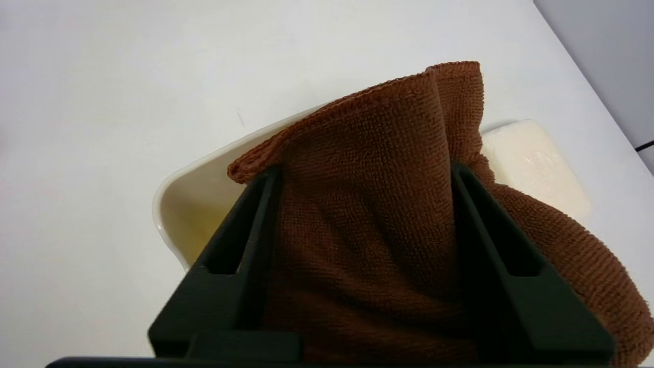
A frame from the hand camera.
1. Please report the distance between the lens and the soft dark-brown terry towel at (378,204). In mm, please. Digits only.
101
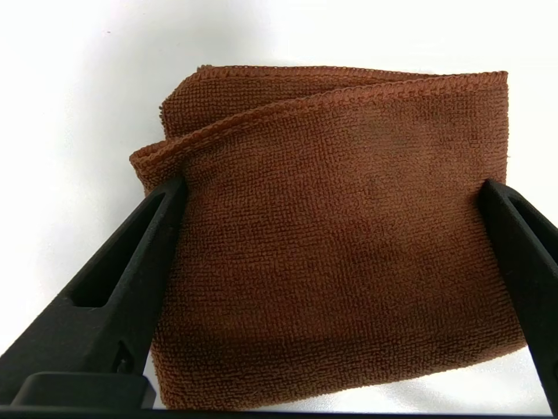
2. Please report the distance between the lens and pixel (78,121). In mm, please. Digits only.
147
